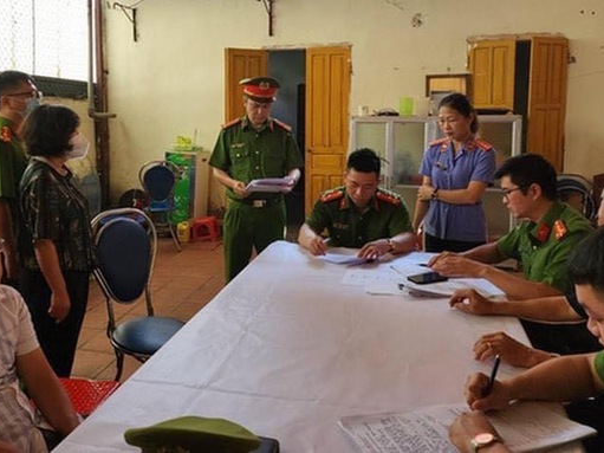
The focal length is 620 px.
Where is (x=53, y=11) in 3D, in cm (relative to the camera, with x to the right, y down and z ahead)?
(-266, -231, 656)

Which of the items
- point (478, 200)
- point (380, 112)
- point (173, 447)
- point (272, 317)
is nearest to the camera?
point (173, 447)

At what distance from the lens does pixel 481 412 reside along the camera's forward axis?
1290mm

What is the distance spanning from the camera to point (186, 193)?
7026mm

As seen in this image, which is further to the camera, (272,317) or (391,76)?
(391,76)

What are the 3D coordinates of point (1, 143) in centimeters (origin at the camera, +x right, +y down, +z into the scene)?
(-121, -33, 246)

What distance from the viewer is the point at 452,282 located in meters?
2.35

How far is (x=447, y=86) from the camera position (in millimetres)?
6607

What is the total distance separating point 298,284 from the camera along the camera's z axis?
2320 millimetres

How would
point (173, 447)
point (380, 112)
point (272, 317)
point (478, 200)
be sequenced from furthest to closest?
point (380, 112) → point (478, 200) → point (272, 317) → point (173, 447)

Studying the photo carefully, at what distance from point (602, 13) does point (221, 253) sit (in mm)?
4498

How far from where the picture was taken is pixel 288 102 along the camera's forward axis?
29.7 feet

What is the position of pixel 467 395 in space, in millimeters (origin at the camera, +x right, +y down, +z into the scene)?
(350, 359, 1337)

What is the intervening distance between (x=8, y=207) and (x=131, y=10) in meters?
5.73

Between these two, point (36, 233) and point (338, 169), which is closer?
point (36, 233)

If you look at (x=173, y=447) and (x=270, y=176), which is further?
(x=270, y=176)

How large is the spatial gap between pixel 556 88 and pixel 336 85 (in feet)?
7.49

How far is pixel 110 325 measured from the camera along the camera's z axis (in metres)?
2.60

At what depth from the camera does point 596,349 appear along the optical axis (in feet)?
6.66

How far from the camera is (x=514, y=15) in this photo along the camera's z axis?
6523 millimetres

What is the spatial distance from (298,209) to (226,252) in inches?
194

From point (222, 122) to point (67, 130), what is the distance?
5.25 m

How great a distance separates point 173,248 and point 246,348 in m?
4.94
